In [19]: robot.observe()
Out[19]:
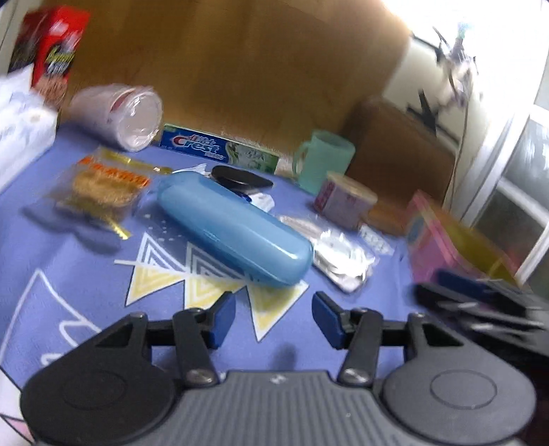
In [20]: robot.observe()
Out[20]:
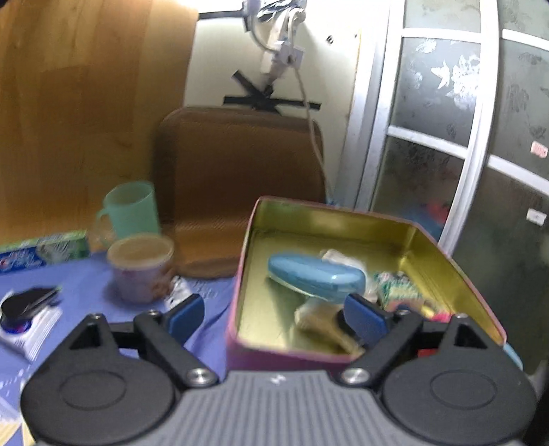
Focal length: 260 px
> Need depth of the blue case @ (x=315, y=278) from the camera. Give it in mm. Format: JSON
{"result_mm": 275}
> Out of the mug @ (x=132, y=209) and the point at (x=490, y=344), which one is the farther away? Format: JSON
{"result": "mug @ (x=132, y=209)"}
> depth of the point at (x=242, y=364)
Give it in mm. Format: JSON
{"result_mm": 173}
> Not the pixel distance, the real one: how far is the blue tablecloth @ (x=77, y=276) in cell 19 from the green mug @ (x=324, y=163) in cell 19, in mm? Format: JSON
{"result_mm": 382}
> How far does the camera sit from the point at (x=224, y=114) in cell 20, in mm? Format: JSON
{"result_mm": 439}
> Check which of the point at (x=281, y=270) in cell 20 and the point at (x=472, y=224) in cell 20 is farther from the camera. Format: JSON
{"result": "point at (x=472, y=224) in cell 20"}
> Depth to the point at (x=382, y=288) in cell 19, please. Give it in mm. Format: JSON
{"result_mm": 249}
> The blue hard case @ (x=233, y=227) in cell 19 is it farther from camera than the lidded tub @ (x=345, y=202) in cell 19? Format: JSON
{"result": false}
